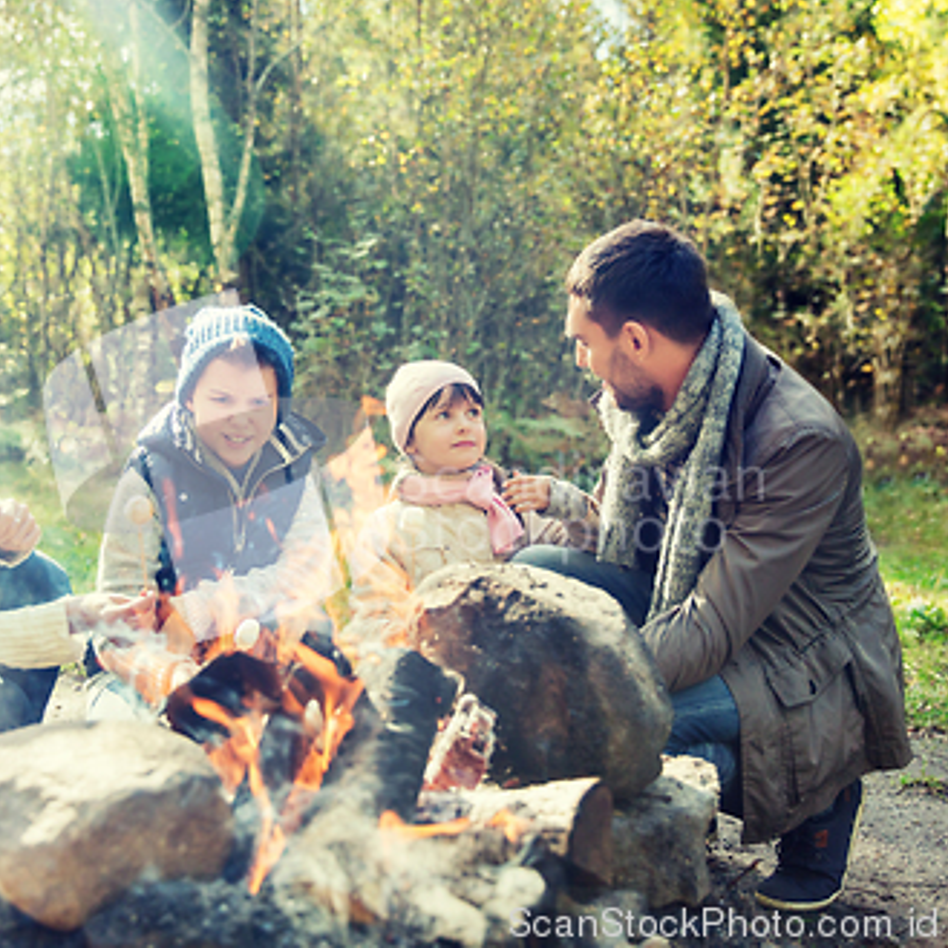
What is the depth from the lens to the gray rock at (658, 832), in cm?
223.8
